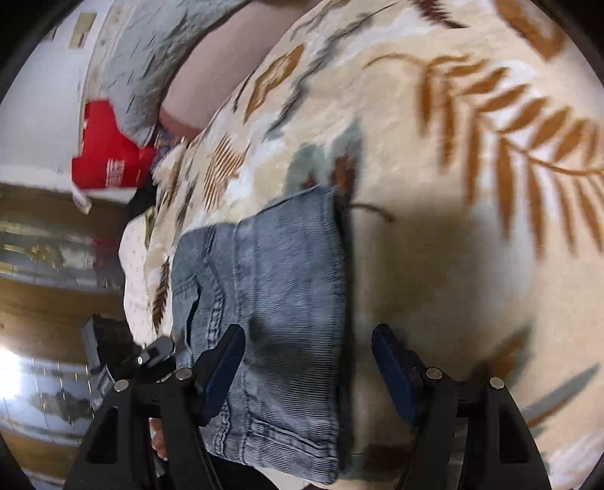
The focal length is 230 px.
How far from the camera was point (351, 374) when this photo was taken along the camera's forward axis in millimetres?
123

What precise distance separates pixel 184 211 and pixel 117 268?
104.8 centimetres

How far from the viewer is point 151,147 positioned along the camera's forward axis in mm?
593

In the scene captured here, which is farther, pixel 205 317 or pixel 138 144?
pixel 138 144

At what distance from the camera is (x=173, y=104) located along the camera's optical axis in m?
0.460

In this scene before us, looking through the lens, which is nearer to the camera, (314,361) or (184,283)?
(314,361)

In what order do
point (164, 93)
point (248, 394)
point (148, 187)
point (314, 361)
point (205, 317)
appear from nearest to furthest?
point (314, 361) < point (248, 394) < point (205, 317) < point (164, 93) < point (148, 187)

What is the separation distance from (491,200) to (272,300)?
0.413ft

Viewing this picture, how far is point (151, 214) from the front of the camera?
0.635 meters

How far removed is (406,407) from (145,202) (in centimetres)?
95.0

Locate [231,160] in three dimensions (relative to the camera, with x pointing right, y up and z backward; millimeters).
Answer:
(-107, 152, -298)

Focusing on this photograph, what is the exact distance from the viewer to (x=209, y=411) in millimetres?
65

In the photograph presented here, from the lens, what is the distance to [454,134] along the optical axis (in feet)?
0.284

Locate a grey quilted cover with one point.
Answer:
(150, 63)

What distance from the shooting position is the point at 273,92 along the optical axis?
24.8 centimetres

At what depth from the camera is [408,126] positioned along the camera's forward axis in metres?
0.102

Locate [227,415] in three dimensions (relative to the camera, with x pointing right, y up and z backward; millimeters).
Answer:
(-59, -112, -140)

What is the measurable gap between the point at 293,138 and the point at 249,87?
0.271 metres
